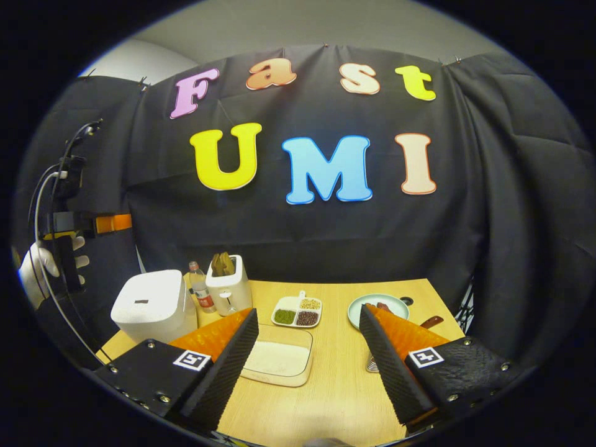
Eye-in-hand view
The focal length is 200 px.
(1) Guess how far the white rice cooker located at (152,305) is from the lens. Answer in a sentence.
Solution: Measured from the camera, the white rice cooker located at (152,305) is 38.6 centimetres away.
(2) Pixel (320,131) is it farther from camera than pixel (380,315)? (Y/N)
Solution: Y
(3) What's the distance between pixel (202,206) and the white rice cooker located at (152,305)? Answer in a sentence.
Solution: The distance of pixel (202,206) from the white rice cooker located at (152,305) is about 54.5 centimetres.
